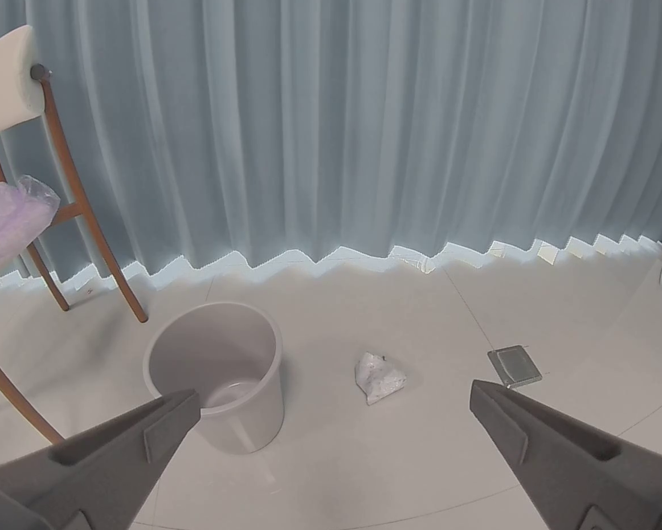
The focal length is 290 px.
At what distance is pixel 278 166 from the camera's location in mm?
819

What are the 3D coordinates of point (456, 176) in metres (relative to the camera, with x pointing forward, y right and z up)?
(0.830, 0.381, 0.266)

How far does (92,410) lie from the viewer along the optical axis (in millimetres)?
540

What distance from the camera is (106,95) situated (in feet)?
1.88

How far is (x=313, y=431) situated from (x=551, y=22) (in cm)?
119.5

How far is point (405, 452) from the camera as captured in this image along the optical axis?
19.62 inches

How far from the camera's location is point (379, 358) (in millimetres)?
625

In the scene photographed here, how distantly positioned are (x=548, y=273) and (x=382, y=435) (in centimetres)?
82.4

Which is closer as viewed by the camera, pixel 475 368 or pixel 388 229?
pixel 475 368

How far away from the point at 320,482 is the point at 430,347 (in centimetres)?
39.8

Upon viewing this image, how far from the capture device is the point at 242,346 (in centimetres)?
59.8

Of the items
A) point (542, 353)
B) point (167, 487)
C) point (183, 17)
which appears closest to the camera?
point (167, 487)

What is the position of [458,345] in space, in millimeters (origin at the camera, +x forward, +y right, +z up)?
(694, 319, -204)

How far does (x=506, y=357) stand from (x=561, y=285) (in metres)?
0.43

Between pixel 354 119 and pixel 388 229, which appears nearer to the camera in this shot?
pixel 354 119

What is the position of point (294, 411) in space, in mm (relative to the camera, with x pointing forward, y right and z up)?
(576, -76, -303)

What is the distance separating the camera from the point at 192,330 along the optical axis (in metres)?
0.52

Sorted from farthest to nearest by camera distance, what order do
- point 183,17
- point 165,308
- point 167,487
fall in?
point 165,308 > point 183,17 > point 167,487

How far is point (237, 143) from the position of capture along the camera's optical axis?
0.69 m

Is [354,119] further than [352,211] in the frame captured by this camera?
No

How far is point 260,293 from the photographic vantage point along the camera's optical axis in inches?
33.91

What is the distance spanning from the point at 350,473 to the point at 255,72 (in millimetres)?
894

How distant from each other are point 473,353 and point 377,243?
0.46m
